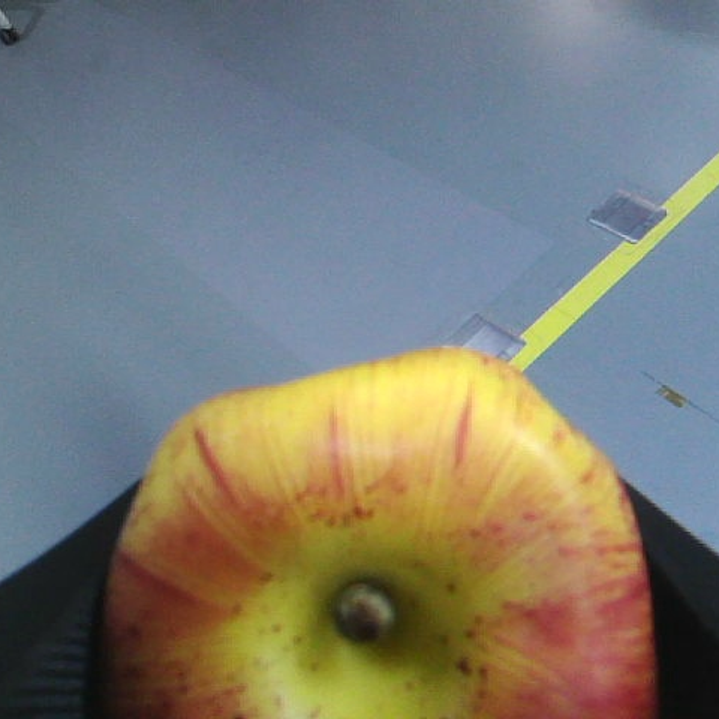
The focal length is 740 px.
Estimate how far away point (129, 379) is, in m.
1.430
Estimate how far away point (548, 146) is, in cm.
172.2
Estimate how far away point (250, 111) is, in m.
1.977
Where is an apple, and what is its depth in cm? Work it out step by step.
Location: (385, 554)
Opposite edges: (120, 533), (638, 533)
Apparent size = 638 − 120 = 518 px
Physical size ≈ 6.2 cm
Distance from the camera = focal length × physical size / apparent size = 740 × 6.2 / 518 = 8.9 cm
